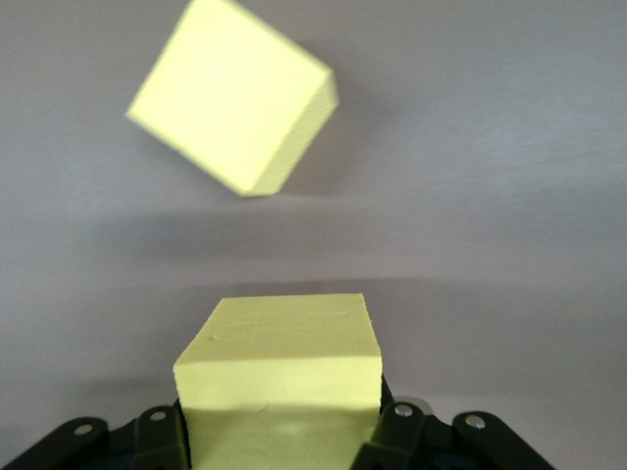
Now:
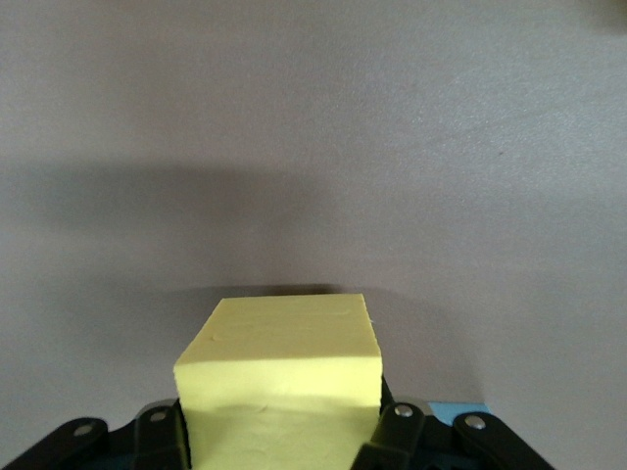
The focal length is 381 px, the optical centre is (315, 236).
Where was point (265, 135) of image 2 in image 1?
[7, 304]
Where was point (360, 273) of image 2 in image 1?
[91, 395]
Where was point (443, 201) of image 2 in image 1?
[135, 336]
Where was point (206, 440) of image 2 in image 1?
moved
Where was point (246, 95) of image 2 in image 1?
out of view
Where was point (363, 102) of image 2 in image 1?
[65, 274]
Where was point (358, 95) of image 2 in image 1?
[60, 270]
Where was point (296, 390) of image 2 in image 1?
moved
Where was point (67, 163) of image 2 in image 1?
out of view
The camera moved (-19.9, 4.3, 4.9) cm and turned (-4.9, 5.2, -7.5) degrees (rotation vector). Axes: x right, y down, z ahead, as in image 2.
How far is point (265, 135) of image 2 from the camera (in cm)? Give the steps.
Match in image 1: (7, 304)
Lens distortion: small
Without the rotation = (7, 304) rotated by (4.9, -5.2, 7.5) degrees = (-57, 229)
Shift in x = -57 − 265 = -322 px
Pixels from centre = -57 − 315 = -372 px
Depth = (focal length × move right − pixels from centre × move ahead) / shift = (381 × (-19.9) − (-372) × 4.9) / (-322) = (-7581.9 − (-1822.8)) / (-322) = -5759.1 / (-322) = 17.9 cm
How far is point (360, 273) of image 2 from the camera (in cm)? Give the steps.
Match in image 1: (91, 395)
Lens distortion: small
Without the rotation = (91, 395) rotated by (4.9, -5.2, 7.5) degrees = (31, 333)
Shift in x = 31 − 360 = -329 px
Pixels from centre = 31 − 315 = -284 px
Depth = (focal length × move right − pixels from centre × move ahead) / shift = (381 × (-19.9) − (-284) × 4.9) / (-329) = (-7581.9 − (-1391.6)) / (-329) = -6190.3 / (-329) = 18.8 cm
